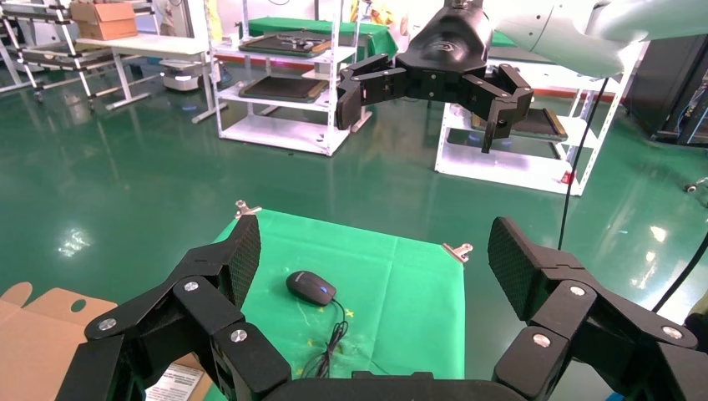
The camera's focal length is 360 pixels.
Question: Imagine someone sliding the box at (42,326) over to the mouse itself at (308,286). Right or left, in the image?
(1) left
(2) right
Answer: 2

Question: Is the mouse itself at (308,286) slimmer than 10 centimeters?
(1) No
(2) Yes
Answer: 2

